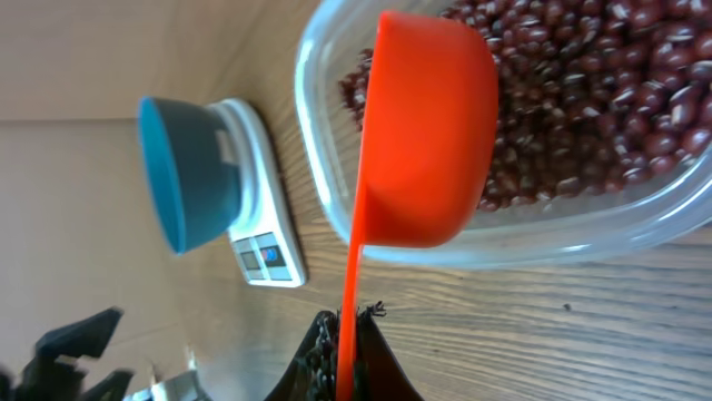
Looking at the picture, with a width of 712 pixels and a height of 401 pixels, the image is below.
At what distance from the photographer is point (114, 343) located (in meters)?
0.980

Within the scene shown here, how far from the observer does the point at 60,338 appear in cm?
40.7

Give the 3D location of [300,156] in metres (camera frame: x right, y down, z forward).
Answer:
(-0.049, -0.040, 0.342)

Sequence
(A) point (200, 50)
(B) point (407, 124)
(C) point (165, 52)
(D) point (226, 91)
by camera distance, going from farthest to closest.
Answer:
1. (C) point (165, 52)
2. (A) point (200, 50)
3. (D) point (226, 91)
4. (B) point (407, 124)

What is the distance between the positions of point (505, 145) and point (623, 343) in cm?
10.0

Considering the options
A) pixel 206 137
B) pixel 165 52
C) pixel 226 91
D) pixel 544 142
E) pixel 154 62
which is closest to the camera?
pixel 544 142

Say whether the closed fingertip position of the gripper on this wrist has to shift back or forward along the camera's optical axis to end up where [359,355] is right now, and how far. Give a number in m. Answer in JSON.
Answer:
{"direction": "back", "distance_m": 0.025}

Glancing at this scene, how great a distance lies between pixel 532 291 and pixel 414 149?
0.436 ft

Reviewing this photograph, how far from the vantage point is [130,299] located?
101.2 centimetres

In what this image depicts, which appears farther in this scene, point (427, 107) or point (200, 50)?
point (200, 50)

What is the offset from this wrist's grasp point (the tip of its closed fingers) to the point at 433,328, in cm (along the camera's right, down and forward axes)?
(5.4, 5.2, 14.8)

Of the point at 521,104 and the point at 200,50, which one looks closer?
the point at 521,104

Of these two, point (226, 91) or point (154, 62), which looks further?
point (154, 62)

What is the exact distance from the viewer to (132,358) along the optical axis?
3.300ft

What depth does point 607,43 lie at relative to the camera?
11.0 cm

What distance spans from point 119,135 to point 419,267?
105.9 centimetres

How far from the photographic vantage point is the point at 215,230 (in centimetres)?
36.8

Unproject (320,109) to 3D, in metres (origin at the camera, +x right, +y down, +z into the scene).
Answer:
(-0.016, -0.045, 0.182)

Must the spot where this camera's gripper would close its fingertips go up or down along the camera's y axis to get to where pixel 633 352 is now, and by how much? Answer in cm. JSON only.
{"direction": "down", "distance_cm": 3.0}

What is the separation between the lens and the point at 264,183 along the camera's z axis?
1.197 feet

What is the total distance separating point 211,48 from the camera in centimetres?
47.8

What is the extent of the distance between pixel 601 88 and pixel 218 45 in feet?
1.491

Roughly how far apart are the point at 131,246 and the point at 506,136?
44.40 inches

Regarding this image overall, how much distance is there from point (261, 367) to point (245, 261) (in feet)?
0.644

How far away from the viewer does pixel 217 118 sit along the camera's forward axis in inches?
14.31

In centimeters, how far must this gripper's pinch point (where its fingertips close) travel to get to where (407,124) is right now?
5.5

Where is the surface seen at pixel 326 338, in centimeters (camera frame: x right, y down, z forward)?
(-0.6, 3.0, 7.7)
